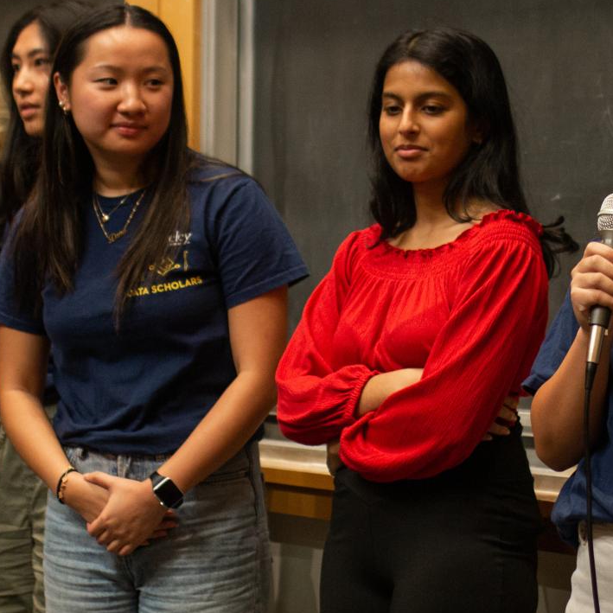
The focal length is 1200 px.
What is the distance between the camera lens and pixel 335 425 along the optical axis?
1.91 meters

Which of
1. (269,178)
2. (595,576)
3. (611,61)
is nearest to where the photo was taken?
(595,576)

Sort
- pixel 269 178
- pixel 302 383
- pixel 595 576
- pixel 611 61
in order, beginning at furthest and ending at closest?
pixel 269 178
pixel 611 61
pixel 302 383
pixel 595 576

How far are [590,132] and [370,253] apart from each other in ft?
2.29

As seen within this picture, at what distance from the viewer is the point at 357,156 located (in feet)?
9.60

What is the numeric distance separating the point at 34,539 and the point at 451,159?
3.82ft

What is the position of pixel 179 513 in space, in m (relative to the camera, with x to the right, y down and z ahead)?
(-0.21, 0.34, 2.05)

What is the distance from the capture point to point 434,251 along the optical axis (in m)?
1.95

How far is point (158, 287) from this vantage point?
2.07 meters

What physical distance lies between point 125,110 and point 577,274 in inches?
36.7

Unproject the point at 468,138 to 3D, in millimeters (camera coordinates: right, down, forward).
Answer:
(274, -284, 2006)

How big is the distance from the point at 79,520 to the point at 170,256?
48 cm

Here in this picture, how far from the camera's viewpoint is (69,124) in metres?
2.20

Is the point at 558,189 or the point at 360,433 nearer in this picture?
the point at 360,433

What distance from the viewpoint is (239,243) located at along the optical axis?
2075 millimetres

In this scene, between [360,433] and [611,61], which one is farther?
[611,61]

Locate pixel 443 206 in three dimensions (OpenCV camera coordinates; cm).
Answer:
(23, -17, 202)

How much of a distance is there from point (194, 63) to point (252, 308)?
46.8 inches

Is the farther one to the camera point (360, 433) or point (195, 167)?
point (195, 167)

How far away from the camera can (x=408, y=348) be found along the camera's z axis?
1.89m

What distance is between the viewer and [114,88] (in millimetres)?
2107

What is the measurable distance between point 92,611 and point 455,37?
1145mm

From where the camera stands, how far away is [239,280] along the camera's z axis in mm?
2069
